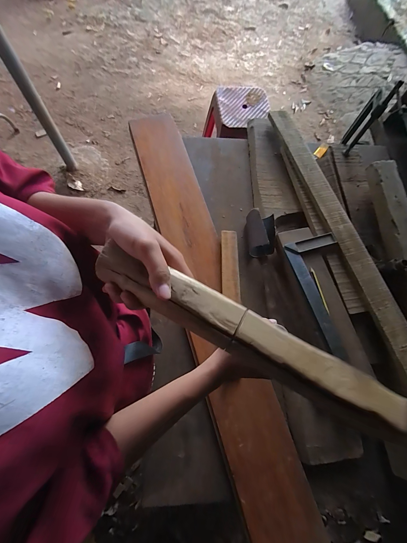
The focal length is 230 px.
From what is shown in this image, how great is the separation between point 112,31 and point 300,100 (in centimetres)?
167.7

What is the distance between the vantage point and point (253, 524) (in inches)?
14.52

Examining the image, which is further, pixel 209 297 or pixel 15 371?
pixel 209 297

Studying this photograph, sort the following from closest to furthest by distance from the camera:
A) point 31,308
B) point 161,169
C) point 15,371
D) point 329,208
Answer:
point 15,371, point 31,308, point 329,208, point 161,169

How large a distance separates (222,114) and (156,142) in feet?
2.296

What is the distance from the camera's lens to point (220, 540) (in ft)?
3.167

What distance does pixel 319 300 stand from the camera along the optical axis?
465 mm

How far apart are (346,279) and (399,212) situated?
0.239 meters

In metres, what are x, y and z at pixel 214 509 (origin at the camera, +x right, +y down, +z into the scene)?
(0.060, 1.194, 1.104)

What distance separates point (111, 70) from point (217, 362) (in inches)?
97.20

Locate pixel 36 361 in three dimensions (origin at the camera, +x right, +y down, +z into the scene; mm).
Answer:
(-122, 67, 168)

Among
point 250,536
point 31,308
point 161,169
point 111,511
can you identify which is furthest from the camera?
point 111,511

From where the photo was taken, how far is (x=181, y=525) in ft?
3.292

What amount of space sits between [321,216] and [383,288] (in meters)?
0.205

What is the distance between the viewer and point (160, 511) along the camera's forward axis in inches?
41.82

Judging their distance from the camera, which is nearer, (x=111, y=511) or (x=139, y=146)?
(x=139, y=146)

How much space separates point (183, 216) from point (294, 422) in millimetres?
504

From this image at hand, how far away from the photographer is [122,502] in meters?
0.967

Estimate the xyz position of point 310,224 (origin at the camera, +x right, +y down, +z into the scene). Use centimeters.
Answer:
(25.8, -11.1, 55.4)

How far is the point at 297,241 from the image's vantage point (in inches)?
20.14

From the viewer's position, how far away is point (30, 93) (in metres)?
1.056

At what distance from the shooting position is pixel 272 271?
533 millimetres

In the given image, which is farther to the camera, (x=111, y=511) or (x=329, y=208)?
(x=111, y=511)
